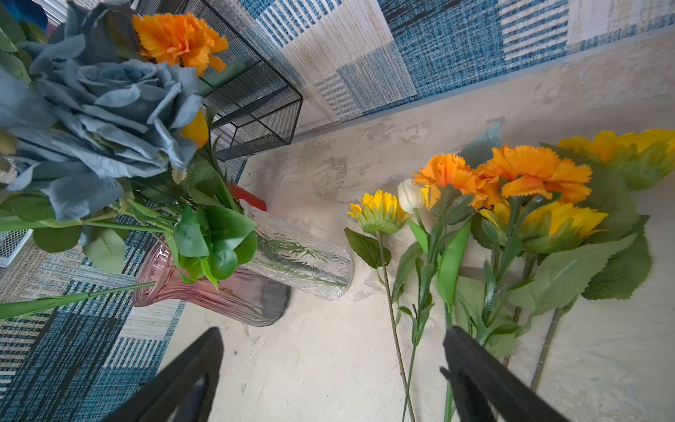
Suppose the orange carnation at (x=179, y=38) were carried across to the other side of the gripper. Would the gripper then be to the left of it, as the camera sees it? Yes.
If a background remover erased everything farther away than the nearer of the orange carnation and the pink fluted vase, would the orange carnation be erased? No.
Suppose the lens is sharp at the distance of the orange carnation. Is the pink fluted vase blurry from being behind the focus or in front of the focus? Behind the focus.
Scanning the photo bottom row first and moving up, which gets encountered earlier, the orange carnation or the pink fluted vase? The pink fluted vase.
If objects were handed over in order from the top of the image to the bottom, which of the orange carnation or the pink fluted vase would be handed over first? The orange carnation.
